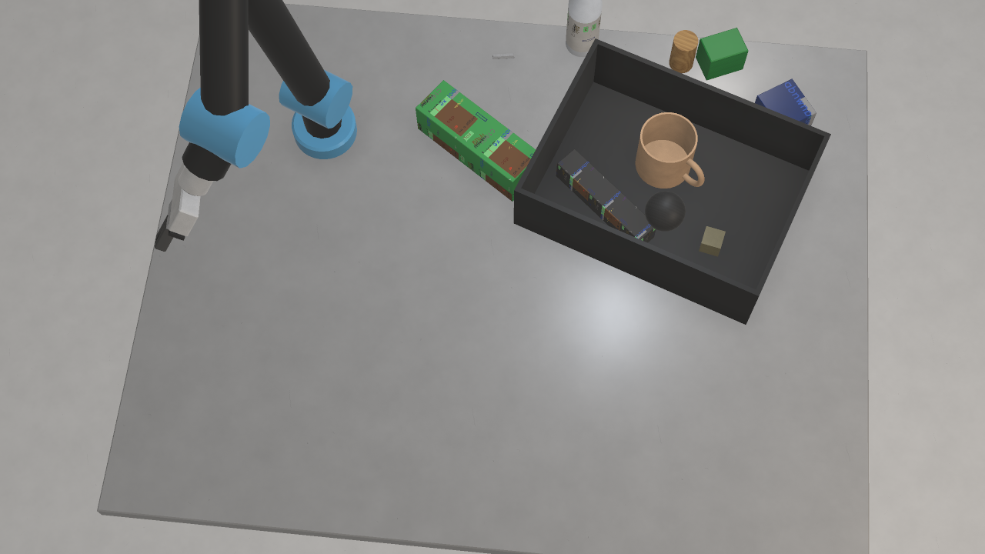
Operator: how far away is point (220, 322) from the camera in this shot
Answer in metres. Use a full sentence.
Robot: Point (220, 322) sits 2.14 meters from the camera.
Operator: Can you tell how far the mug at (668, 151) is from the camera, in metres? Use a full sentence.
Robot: By my estimate, the mug at (668, 151) is 2.24 meters from the camera.
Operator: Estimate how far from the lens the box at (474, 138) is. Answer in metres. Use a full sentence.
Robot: From the lens, the box at (474, 138) is about 2.18 meters away.
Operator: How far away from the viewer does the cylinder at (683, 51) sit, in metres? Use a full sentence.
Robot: The z-distance from the camera to the cylinder at (683, 51) is 2.24 meters.
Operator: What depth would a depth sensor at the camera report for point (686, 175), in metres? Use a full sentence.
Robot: Relative to the camera, point (686, 175) sits at a depth of 2.20 meters.
